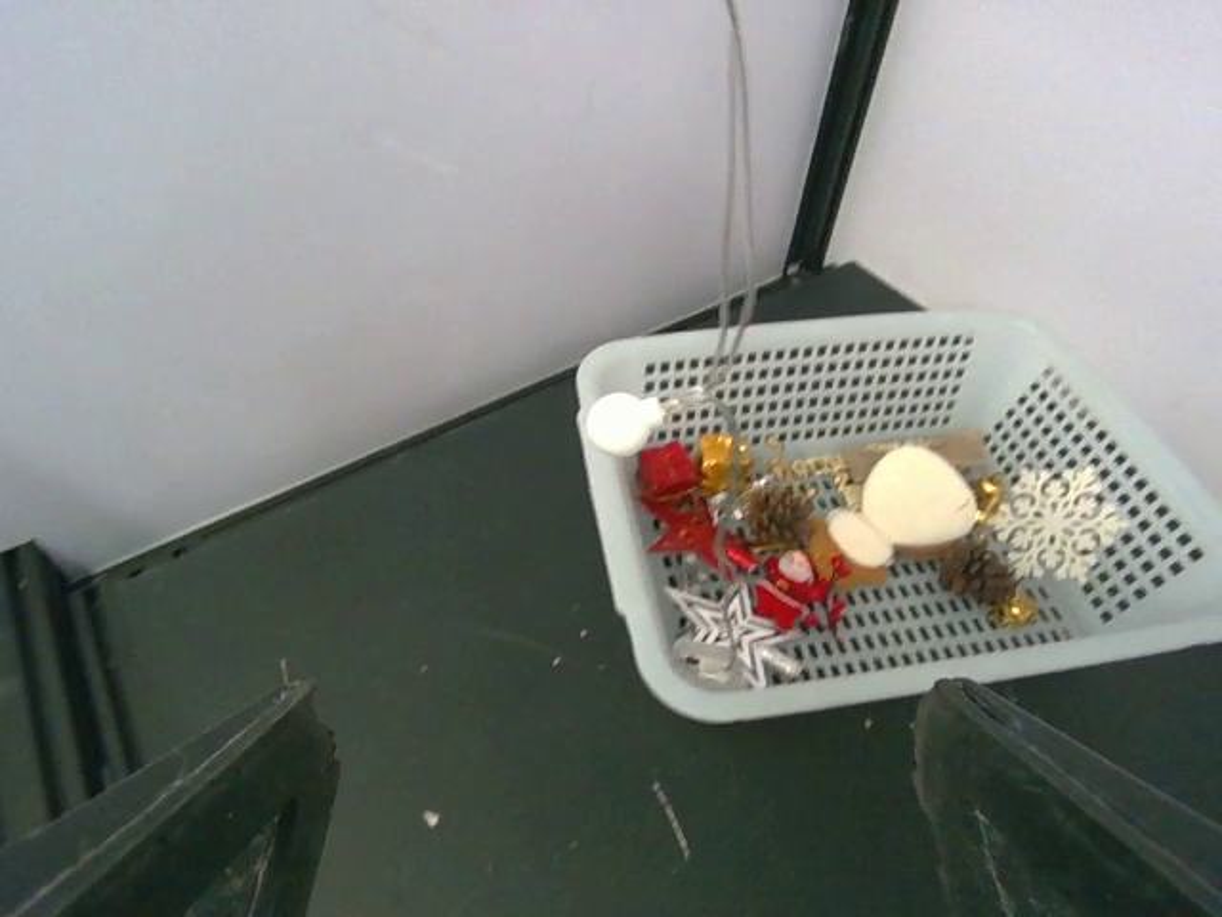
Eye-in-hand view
### If this photo were flipped left to right, which half would the pine cone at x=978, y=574 appear in, left or right?
left

### If the photo were rotated a quarter turn counterclockwise, would the pine cone end up nearer the bottom or top?
top

### Which side of the basket at x=829, y=386 do I nudge, right or left, so it ends up closer to the middle of the image?
right

